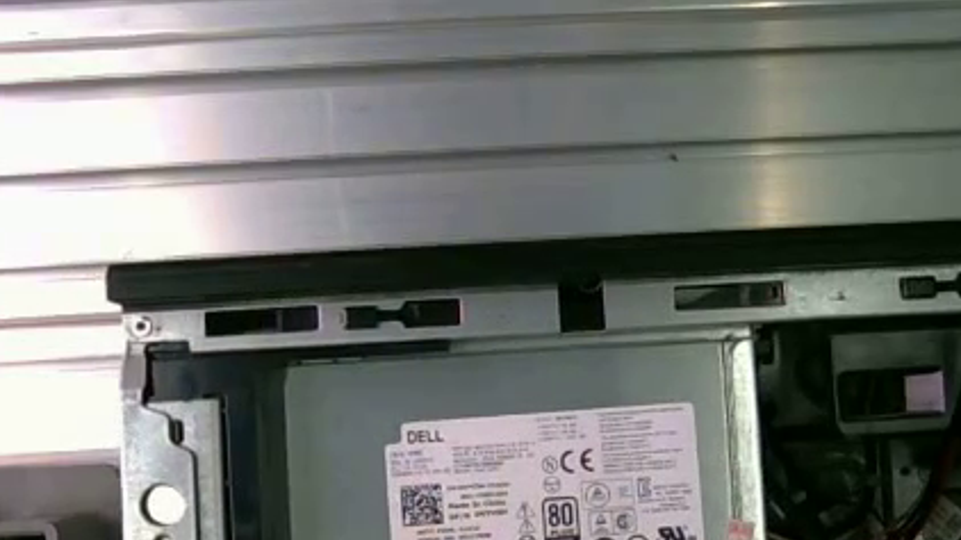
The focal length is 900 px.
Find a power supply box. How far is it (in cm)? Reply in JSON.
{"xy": [502, 518], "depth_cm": 22.2}
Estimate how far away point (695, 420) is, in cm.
22.4
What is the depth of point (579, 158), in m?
0.388
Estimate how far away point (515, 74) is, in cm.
38.8
